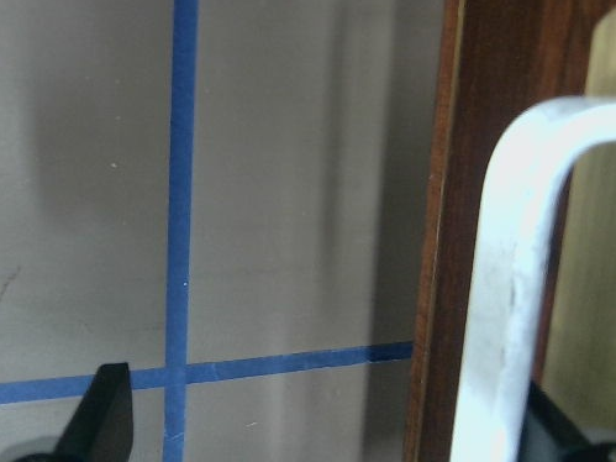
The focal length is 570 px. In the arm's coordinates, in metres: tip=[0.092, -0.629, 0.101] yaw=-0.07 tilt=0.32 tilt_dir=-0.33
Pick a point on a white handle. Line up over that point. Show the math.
White handle: at (525, 277)
Spot straight below the gripper: (212, 251)
Gap right in the picture: about 0.037 m
Gap up in the picture: about 0.039 m, after correcting for the viewing angle (in raw pixels, the point is below the landing spot)
Picture right, in the arm's axes = (cos(yaw), sin(yaw)) = (cos(-0.07), sin(-0.07)) = (0.998, -0.070)
Picture up, in the arm's axes = (-sin(yaw), cos(yaw)) = (0.070, 0.998)
Move = gap right * picture right + gap up * picture up = 0.037 * (0.998, -0.070) + 0.039 * (0.070, 0.998) = (0.040, 0.036) m
New position = tip + move = (0.092, -0.629) + (0.040, 0.036) = (0.132, -0.593) m
Length of the move = sqrt(0.040^2 + 0.036^2) = 0.054 m
Already lined up (within 0.02 m)? 0.054 >= 0.02, so no
